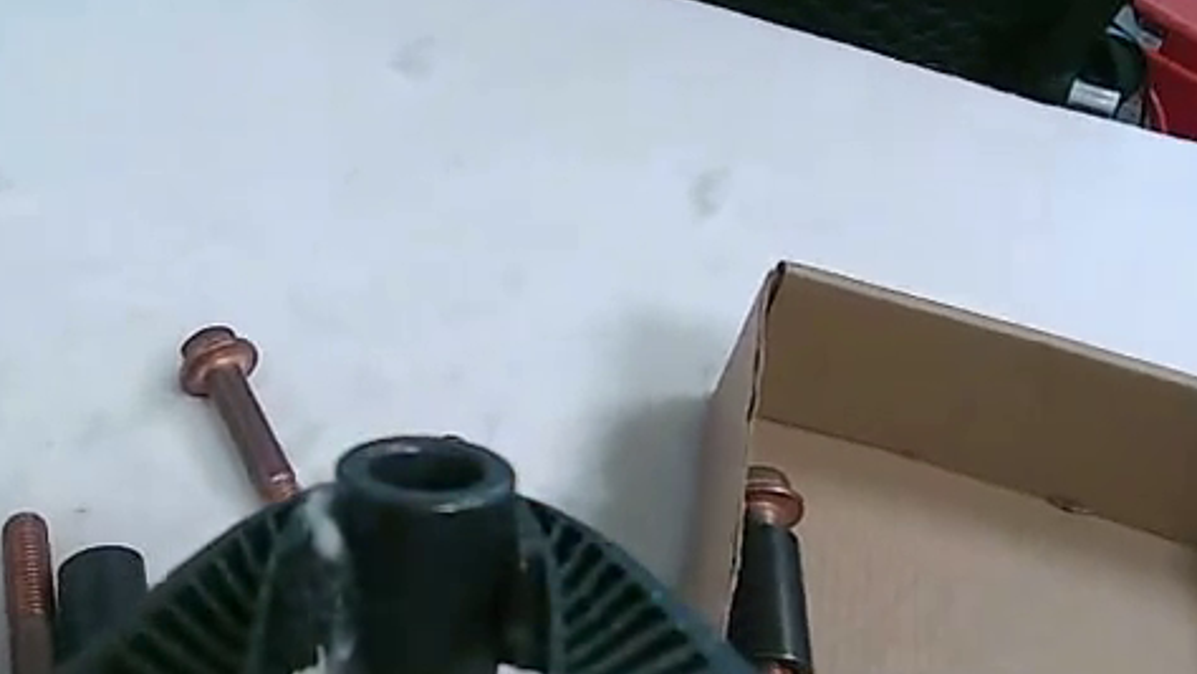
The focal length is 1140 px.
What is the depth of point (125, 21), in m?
0.396
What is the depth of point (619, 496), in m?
0.286
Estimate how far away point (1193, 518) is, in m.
0.293
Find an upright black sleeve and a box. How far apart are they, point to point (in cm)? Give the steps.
Upright black sleeve: at (420, 619), depth ≈ 11.5 cm
Box: at (955, 379), depth ≈ 28.3 cm
Difference across the image ≈ 12.6 cm
Depth difference = 28.3 - 11.5 = 16.8 cm
Distance = √(difference across the image² + depth difference²) = √(12.6² + 16.8²) = 21.0 cm
